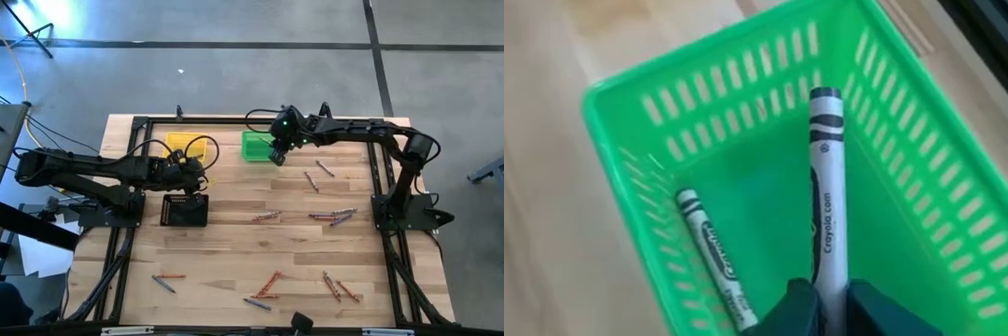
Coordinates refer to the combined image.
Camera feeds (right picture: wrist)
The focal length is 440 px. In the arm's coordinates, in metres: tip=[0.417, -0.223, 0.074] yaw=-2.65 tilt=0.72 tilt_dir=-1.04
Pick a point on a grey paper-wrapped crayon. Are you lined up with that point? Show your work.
Grey paper-wrapped crayon: pixel (825, 211)
Going straight down, the gripper lands at: (827, 333)
Offset right in the image: about -0.003 m
Offset up in the image: about 0.018 m
Image right, in the arm's axes = (cos(yaw), sin(yaw)) = (cos(-2.65), sin(-2.65)) = (-0.882, -0.472)
Image up, in the arm's axes = (-sin(yaw), cos(yaw)) = (0.472, -0.882)
Move = offset right * image right + offset up * image up = -0.003 * (-0.882, -0.472) + 0.018 * (0.472, -0.882) = (0.011, -0.014) m
Target = tip + move = (0.417, -0.223) + (0.011, -0.014) = (0.428, -0.237) m
Distance to move = sqrt(0.011^2 + (-0.014)^2) = 0.018 m
Lined up (within 0.02 m)? 0.018 < 0.02, so yes
